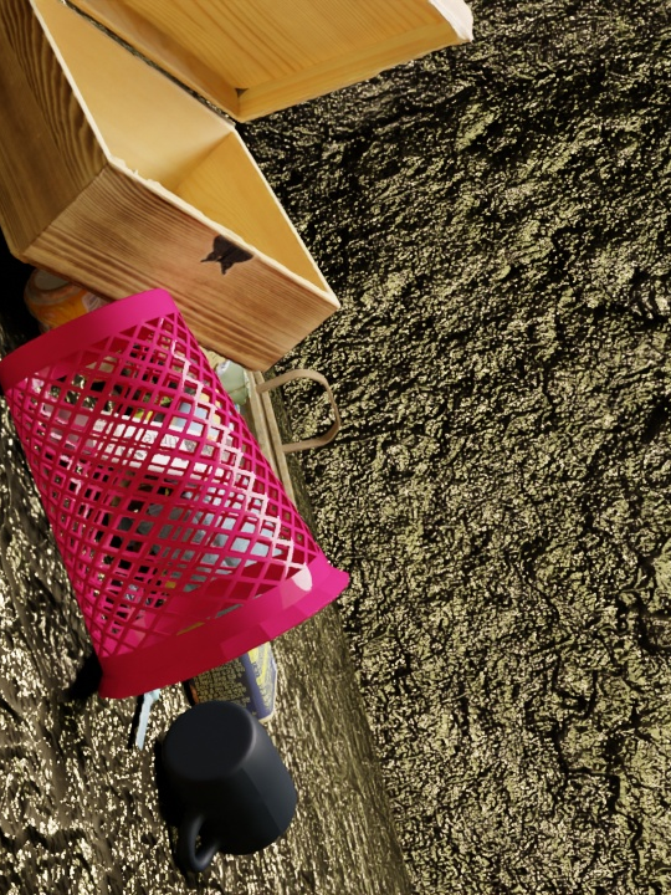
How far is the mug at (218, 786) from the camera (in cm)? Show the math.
Endpoints: (193, 706), (248, 853)
Actual size ≈ 12.0 cm
Size in the image = sqrt((248 - 193)^2 + (853 - 706)^2) = 157 px
Focal length ≈ 1140 px
Depth = focal length * actual size / size in the image = 1140 * 12.0 / 157 = 87.1 cm
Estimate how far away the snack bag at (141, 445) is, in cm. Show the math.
Endpoints: (49, 417), (240, 448)
Actual size ≈ 14.7 cm
Size in the image = sqrt((240 - 49)^2 + (448 - 417)^2) = 193 px
Depth = focal length * actual size / size in the image = 1140 * 14.7 / 193 = 86.8 cm
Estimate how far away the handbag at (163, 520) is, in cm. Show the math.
Endpoints: (179, 415), (179, 594)
Actual size ≈ 15.1 cm
Size in the image = 594 - 415 = 179 px
Depth = focal length * actual size / size in the image = 1140 * 15.1 / 179 = 96.2 cm
